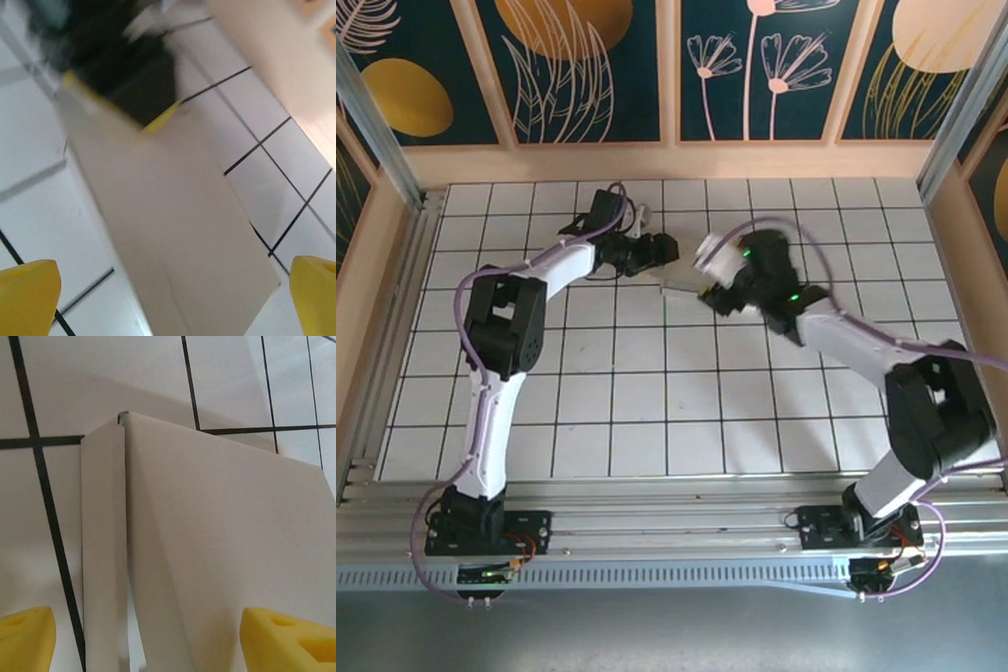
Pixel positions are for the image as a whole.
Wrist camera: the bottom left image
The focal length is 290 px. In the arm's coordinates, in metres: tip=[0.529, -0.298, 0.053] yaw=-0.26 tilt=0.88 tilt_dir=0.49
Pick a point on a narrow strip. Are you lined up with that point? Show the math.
Narrow strip: pixel (104, 558)
Spot straight below the gripper: (125, 613)
Offset right in the image ~ -0.004 m
Offset up in the image ~ 0.020 m
Image right, in the arm's axes = (cos(yaw), sin(yaw)) = (cos(-0.26), sin(-0.26)) = (0.966, -0.257)
Image up, in the arm's axes = (-sin(yaw), cos(yaw)) = (0.257, 0.966)
Move = offset right * image right + offset up * image up = -0.004 * (0.966, -0.257) + 0.020 * (0.257, 0.966) = (0.001, 0.020) m
Target = tip + move = (0.529, -0.298) + (0.001, 0.020) = (0.530, -0.278) m
Distance to move = sqrt(0.001**2 + 0.020**2) = 0.02002 m
Lined up (within 0.02 m)? 0.02002 >= 0.02, so no
